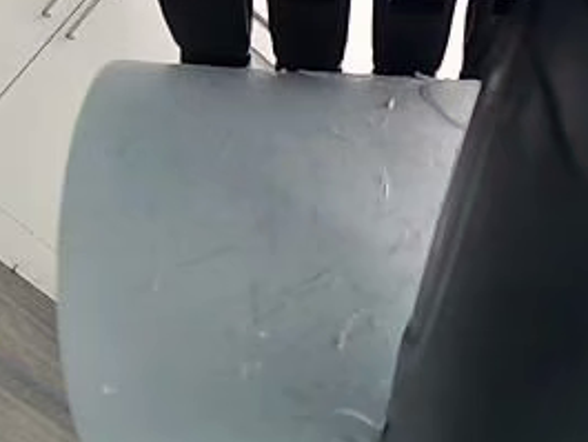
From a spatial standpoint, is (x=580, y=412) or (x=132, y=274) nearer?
(x=580, y=412)

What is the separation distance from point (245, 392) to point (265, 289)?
14mm

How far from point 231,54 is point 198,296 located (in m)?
0.04

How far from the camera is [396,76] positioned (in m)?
0.10

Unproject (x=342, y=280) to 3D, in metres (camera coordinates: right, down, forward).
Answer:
(0.007, 0.008, 0.096)

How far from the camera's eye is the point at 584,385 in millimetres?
59

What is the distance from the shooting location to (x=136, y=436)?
0.333ft

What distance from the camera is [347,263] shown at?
96 mm

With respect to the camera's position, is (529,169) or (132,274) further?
(132,274)

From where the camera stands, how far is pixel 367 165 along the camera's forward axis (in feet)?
0.32

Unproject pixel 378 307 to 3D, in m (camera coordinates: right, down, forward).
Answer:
(0.012, 0.012, 0.094)

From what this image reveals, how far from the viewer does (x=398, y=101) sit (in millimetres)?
102

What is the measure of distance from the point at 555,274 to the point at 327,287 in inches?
1.69

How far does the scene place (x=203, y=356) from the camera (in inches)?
3.88

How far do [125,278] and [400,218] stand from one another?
0.04 meters

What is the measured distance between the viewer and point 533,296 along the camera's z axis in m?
0.06

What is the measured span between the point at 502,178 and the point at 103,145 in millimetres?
64

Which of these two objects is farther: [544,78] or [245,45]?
[245,45]

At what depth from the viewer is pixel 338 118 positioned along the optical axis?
0.332ft

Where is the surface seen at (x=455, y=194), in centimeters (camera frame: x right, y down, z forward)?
(1.6, -0.3, 6.6)

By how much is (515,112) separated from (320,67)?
0.06m
